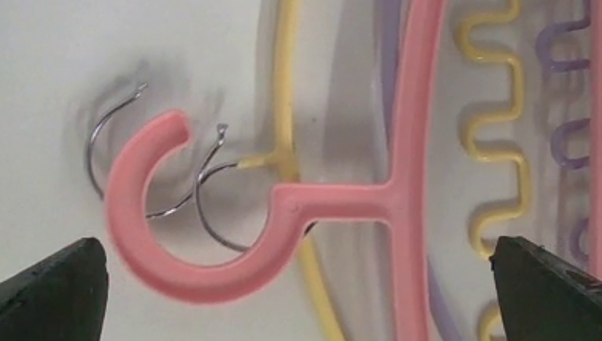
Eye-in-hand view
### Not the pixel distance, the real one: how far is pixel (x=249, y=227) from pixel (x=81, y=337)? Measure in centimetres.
They're about 16.0 centimetres apart.

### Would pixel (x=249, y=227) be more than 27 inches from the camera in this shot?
No

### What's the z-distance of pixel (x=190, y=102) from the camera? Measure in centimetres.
It's about 28.3 centimetres away.

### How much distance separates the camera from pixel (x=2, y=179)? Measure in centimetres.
That's 26.4 centimetres.

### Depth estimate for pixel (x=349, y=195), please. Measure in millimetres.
It's about 277 millimetres away.

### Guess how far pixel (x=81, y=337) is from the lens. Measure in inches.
Maybe 5.2 inches.

